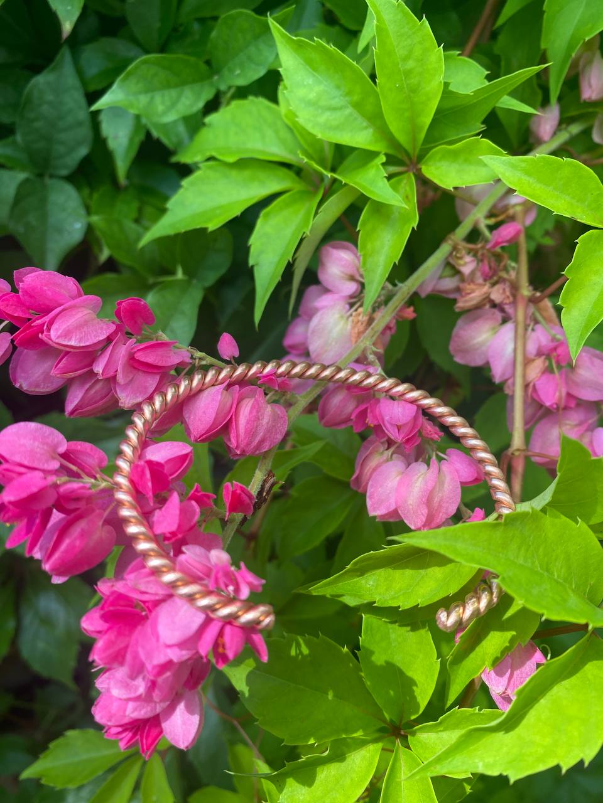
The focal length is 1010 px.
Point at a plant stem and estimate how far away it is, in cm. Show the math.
Location: (396, 303)
Opposite edges: (225, 547), (573, 123)
Size in the image = sqrt((573 - 225)^2 + (547 - 123)^2) = 549 px
Actual size ≈ 10.6 cm
Depth = focal length * actual size / size in the image = 1010 * 10.6 / 549 = 19.5 cm
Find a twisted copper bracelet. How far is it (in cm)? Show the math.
Location: (306, 372)
Opposite edges: (117, 485), (502, 475)
Size in the image = sqrt((502 - 117)^2 + (485 - 475)^2) = 385 px
Actual size ≈ 6.0 cm
Depth = focal length * actual size / size in the image = 1010 * 6.0 / 385 = 15.7 cm
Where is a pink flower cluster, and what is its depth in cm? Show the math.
Location: (162, 647)
Opposite edges: (120, 747), (212, 535)
Size in the image = sqrt((212 - 120)^2 + (747 - 535)^2) = 231 px
Actual size ≈ 3.2 cm
Depth = focal length * actual size / size in the image = 1010 * 3.2 / 231 = 14.0 cm
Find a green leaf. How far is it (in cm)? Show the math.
Location: (397, 578)
Opposite edges: (312, 586), (474, 572)
Size in the image = sqrt((474 - 312)^2 + (586 - 572)^2) = 163 px
Actual size ≈ 2.6 cm
Depth = focal length * actual size / size in the image = 1010 * 2.6 / 163 = 16.1 cm
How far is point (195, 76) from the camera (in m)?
0.229
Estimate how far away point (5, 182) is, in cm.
23.7
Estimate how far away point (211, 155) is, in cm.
21.6
